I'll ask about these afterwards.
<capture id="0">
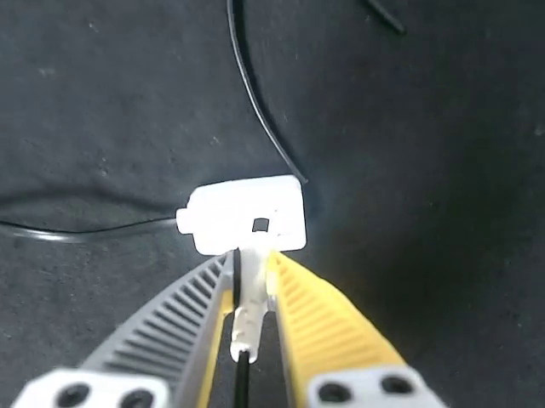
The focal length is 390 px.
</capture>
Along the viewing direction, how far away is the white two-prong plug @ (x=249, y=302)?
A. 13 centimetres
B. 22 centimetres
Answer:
A
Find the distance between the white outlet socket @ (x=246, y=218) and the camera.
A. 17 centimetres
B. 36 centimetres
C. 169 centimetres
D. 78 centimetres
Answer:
A
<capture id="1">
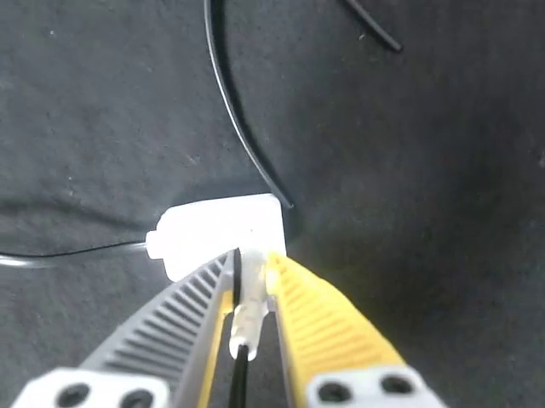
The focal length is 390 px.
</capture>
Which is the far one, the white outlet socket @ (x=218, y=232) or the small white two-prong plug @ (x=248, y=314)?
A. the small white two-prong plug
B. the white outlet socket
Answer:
B
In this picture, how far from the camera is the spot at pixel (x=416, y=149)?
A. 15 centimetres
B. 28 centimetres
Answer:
A
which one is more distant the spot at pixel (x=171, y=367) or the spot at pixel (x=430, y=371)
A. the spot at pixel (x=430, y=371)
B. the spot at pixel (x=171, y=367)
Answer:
A
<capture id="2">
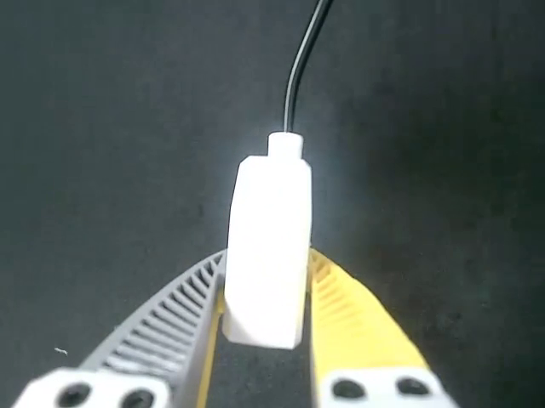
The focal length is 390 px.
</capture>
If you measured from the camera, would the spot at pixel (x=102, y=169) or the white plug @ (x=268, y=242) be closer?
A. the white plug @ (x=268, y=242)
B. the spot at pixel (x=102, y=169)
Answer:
A
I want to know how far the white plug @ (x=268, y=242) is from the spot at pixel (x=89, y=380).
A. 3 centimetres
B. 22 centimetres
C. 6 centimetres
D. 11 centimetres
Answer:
C
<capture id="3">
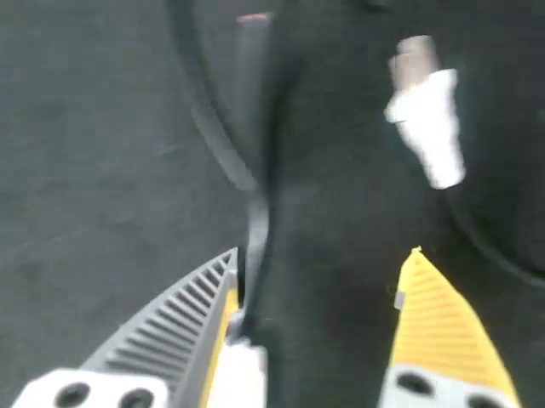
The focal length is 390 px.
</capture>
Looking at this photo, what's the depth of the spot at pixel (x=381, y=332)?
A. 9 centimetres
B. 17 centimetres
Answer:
B
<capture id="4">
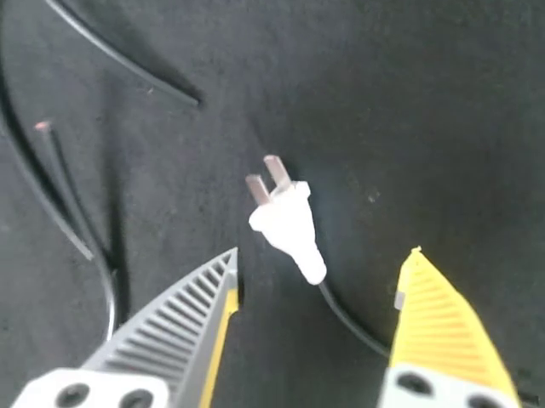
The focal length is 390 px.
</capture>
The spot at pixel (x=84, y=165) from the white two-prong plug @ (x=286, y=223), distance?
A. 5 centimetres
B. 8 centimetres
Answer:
B
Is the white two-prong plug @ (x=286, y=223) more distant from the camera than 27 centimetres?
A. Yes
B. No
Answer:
B
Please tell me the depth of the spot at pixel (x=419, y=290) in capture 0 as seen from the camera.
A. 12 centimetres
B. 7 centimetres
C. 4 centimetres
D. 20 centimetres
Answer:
D
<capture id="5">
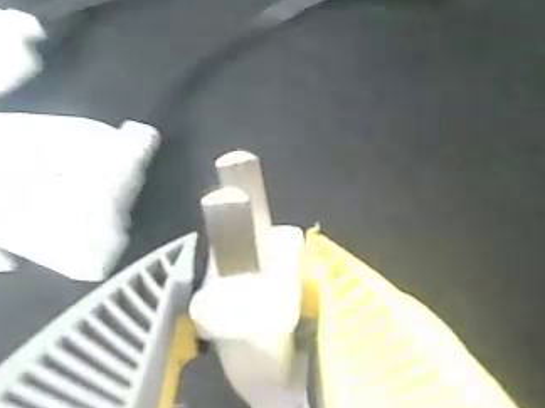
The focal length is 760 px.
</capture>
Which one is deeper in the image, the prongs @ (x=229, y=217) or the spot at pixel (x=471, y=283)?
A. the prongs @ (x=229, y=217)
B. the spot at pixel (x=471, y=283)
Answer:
B
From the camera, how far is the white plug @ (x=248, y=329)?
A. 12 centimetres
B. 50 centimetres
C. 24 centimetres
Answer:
A
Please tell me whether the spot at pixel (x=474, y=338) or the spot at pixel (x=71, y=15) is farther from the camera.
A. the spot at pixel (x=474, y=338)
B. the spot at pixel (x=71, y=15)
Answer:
B
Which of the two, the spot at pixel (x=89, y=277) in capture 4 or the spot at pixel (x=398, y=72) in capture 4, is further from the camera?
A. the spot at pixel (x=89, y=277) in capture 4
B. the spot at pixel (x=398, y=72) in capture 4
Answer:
A
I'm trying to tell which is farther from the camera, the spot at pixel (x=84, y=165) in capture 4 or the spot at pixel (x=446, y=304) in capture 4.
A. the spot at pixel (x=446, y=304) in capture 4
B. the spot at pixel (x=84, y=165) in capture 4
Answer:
B
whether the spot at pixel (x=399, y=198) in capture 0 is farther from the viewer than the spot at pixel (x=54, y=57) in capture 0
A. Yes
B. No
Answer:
A
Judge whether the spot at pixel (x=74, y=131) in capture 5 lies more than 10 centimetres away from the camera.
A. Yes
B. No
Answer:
A
